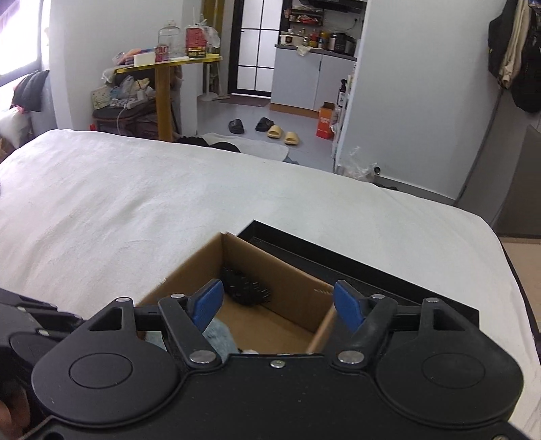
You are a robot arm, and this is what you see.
Identify whichever of the yellow table at (x=163, y=90) and the box at (x=281, y=298) lies farther from the camera.

yellow table

What's the camera-distance offset of the spot at pixel (x=341, y=221) beyond the spot at pixel (x=239, y=245) (centimeters)?

20.7

Work out how far the black plush at (x=245, y=286) is from the camera's viewpoint. (Unit: centimeters)

27.9

Please tell me whether the spot at pixel (x=110, y=224) or the spot at pixel (x=318, y=100) is farther from the camera.

spot at pixel (x=318, y=100)

the camera and the spot at pixel (x=213, y=143) less than 75 centimeters apart? Reply YES or NO.

NO

